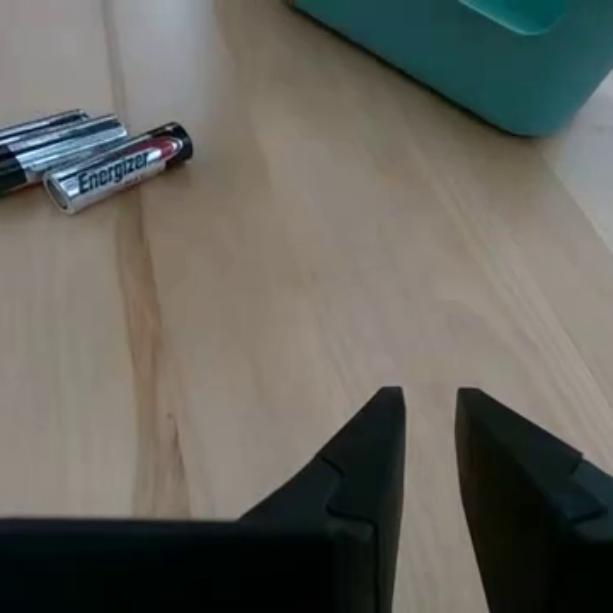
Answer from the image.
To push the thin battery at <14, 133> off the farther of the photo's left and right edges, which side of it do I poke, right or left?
left

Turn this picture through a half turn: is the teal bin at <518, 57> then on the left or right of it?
left

